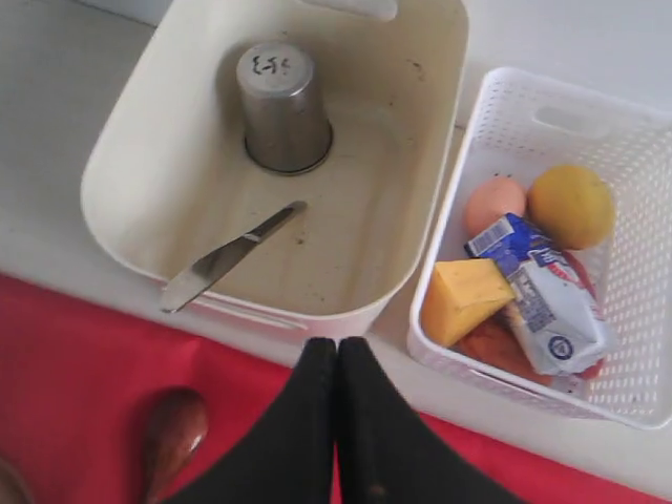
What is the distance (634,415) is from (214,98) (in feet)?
1.12

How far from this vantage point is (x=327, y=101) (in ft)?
1.48

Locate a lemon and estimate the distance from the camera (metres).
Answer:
(571,204), 0.360 metres

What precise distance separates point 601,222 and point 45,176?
0.42 m

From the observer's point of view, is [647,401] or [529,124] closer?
[647,401]

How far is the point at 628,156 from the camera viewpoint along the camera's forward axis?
39.0cm

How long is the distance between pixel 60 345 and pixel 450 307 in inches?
10.46

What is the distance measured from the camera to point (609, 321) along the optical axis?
1.196 feet

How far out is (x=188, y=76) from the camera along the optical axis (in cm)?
34.3

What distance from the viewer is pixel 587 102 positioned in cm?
36.5

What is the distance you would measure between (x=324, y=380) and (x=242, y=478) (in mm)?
31

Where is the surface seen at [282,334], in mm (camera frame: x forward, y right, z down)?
(321, -31, 64)

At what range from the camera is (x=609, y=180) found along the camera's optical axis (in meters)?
0.42

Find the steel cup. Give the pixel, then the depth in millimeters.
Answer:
[281,104], 366 millimeters

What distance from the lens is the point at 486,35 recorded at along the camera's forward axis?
0.36m

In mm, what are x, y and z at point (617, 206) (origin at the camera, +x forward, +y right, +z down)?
(412, 224, -20)

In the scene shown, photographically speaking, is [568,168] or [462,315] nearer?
[462,315]

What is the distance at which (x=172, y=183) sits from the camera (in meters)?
0.35

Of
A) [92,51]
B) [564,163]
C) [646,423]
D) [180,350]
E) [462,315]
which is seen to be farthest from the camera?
[92,51]
